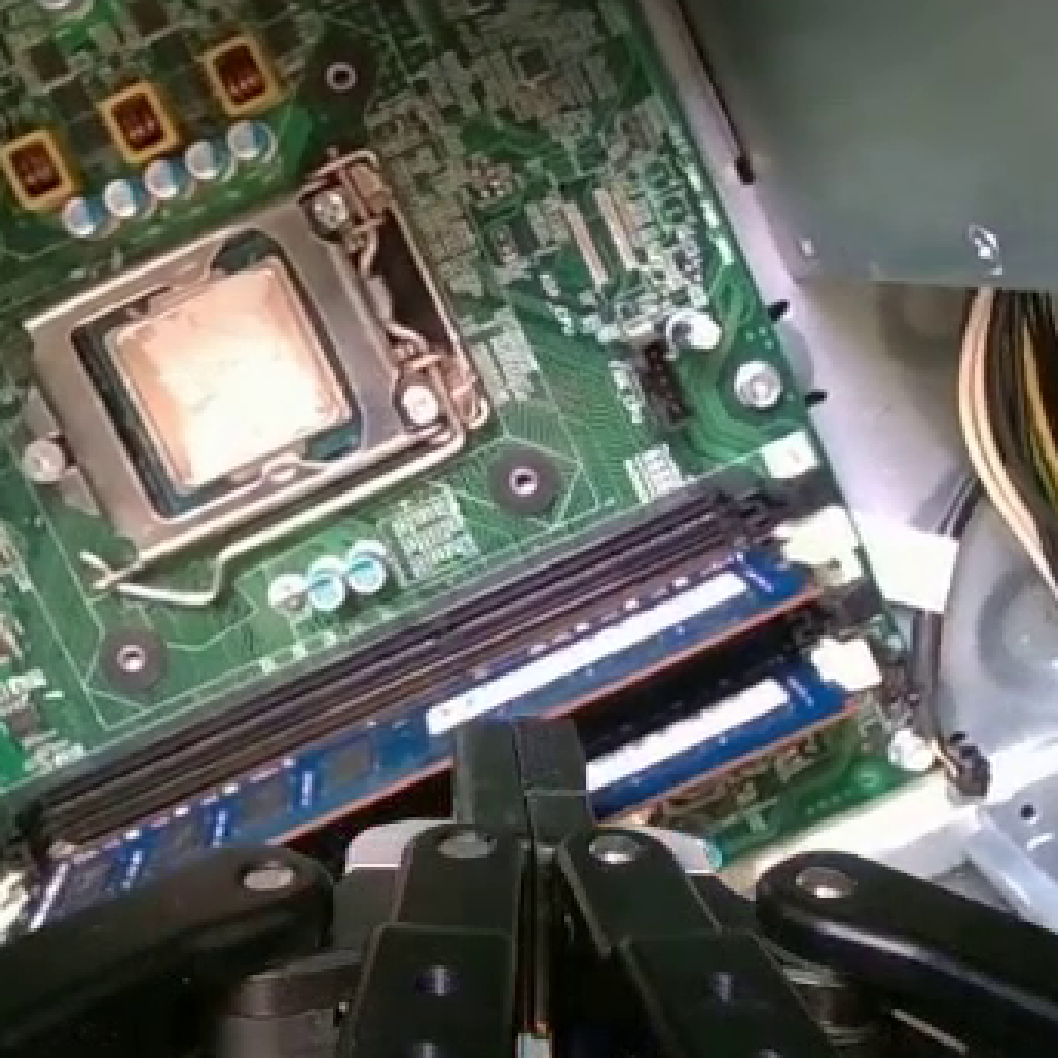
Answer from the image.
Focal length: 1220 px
**Please work out how wide the processor socket @ (266,377) is. Reply in plain English.**
I'd estimate 0.068 m.

**At what distance from the camera does the green main board @ (507,94) appear? Reply in plain English.**
Roughly 0.203 m.

**Estimate how far from the lens the motherboard @ (100,254) is. Reply in plain English.**
About 0.204 m from the camera.

**Depth of the processor socket @ (266,377) from the viewer? Reply in plain English.**
Its depth is about 0.203 m.

